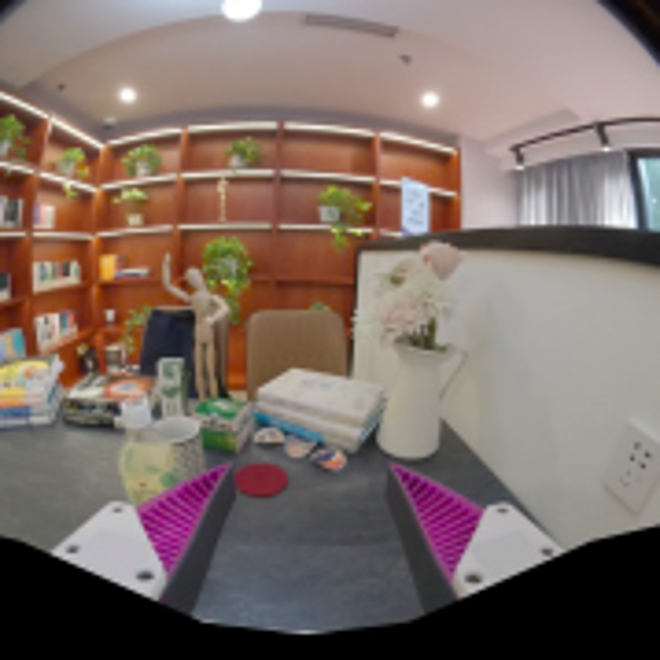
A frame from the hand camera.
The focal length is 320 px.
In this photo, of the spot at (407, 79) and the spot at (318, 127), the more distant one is the spot at (318, 127).
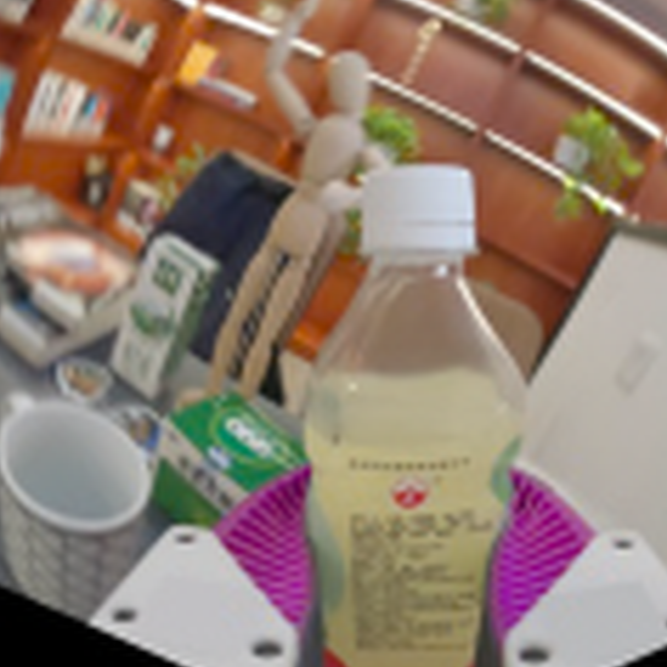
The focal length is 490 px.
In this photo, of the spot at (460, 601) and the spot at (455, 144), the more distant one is the spot at (455, 144).
